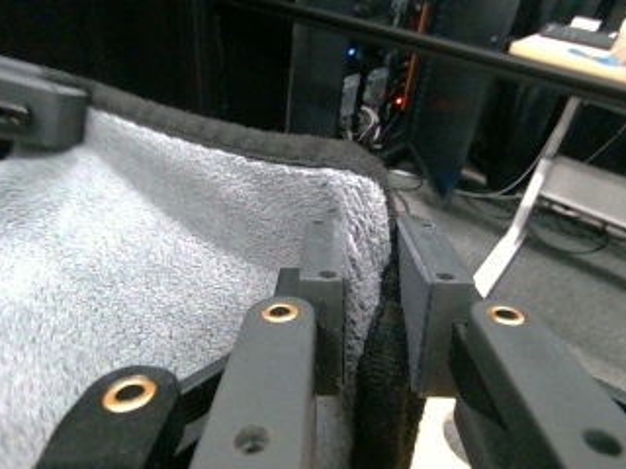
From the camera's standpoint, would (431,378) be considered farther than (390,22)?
No

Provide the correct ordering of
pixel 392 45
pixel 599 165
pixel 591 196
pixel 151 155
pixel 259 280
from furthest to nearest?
pixel 599 165 → pixel 591 196 → pixel 392 45 → pixel 151 155 → pixel 259 280

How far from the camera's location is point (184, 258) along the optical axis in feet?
0.452

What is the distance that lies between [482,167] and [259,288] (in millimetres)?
1954

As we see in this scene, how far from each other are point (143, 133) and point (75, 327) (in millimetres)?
67

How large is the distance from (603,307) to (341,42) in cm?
120.1

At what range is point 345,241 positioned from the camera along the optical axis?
0.312ft

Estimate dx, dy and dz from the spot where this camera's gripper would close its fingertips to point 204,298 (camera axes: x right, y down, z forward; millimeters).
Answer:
(-47, 13, 18)

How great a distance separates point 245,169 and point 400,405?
0.248 ft

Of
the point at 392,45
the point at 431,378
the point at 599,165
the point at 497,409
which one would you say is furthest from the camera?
the point at 599,165

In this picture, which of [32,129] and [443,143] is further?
[443,143]

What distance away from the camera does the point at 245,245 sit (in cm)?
13.0

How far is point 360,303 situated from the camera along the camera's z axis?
9.6cm

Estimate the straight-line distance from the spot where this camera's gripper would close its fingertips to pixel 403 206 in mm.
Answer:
1658

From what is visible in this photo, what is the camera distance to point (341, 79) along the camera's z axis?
1.406 meters

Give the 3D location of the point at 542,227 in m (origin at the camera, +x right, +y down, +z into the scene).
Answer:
(0.924, -0.027, 1.657)

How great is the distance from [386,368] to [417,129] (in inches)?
72.85

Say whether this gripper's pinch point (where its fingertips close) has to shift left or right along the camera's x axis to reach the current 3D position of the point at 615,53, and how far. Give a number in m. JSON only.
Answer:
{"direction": "right", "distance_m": 0.625}

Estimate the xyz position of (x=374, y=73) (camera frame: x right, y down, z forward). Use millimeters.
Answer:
(256, -665, 1737)

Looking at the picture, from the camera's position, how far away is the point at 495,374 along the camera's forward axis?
0.189ft

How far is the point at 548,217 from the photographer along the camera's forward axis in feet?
5.612

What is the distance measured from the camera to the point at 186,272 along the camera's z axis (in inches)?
5.31

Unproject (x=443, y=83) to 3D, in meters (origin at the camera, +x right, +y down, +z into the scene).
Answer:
(0.488, -0.568, 1.564)

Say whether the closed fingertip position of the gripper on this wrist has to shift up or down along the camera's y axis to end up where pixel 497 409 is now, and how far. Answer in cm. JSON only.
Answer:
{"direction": "down", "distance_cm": 1.9}

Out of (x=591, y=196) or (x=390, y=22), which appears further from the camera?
(x=390, y=22)

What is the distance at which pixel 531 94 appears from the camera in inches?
63.67
